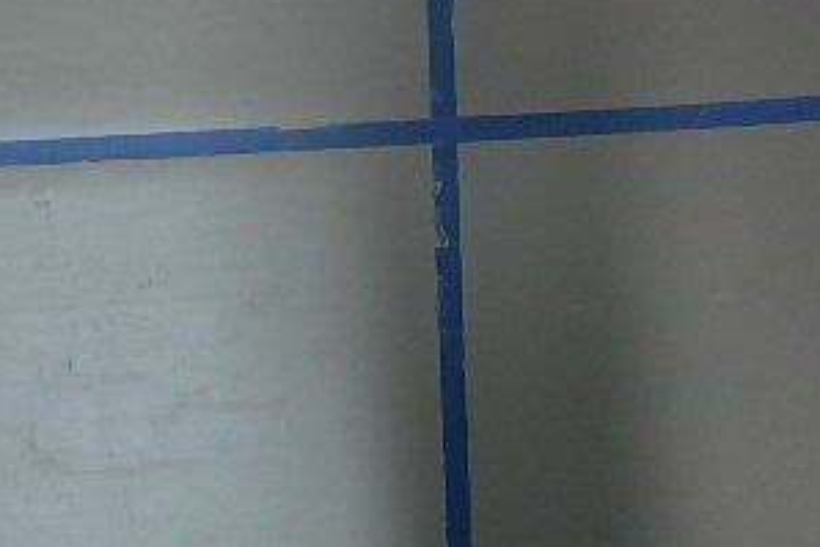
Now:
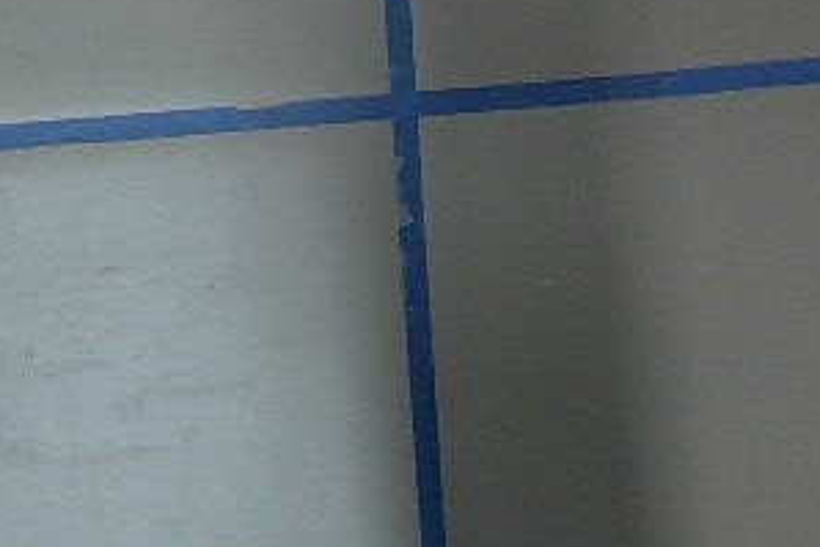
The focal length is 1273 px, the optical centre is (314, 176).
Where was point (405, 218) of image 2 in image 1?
[442, 241]
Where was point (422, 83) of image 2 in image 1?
[463, 110]
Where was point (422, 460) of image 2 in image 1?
[450, 479]
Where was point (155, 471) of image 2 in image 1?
[187, 484]
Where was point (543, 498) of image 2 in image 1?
[568, 520]
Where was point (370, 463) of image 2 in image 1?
[399, 481]
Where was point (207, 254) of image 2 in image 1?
[246, 271]
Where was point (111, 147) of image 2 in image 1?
[154, 163]
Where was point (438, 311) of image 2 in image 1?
[471, 334]
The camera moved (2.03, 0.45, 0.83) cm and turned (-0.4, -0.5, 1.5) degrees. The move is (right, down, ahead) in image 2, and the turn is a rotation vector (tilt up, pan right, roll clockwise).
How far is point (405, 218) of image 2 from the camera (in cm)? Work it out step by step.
Same point in image 1: (442, 241)
Lens distortion: small
With the camera's turn undone = (442, 241) rotated by (0.4, 0.5, -1.5) degrees = (455, 229)
Disparity in x = 455 - 405 = 50 px
Pixels from centre = 455 - 314 = 141 px
Depth = (focal length · move right - pixels from centre · move ahead) / disparity = (1273 · 2.03 - 141 · 0.83) / 50 = (2584.19 - 117.03) / 50 = 2467.16 / 50 = 49.3 cm
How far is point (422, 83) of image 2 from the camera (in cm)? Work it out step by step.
Same point in image 1: (463, 110)
Lens distortion: small
With the camera's turn undone = (463, 110) rotated by (0.4, 0.5, -1.5) degrees = (472, 97)
Disparity in x = 472 - 422 = 50 px
Pixels from centre = 472 - 314 = 158 px
Depth = (focal length · move right - pixels from centre · move ahead) / disparity = (1273 · 2.03 - 158 · 0.83) / 50 = (2584.19 - 131.14) / 50 = 2453.05 / 50 = 49.1 cm
